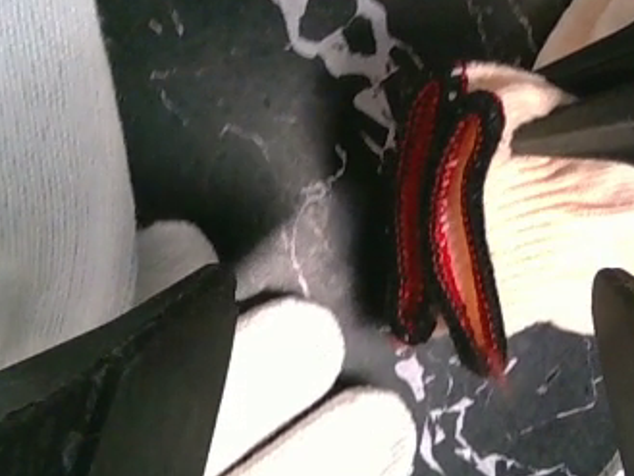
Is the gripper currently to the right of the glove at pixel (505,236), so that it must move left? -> No
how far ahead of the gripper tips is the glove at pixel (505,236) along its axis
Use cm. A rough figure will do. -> About 4 centimetres
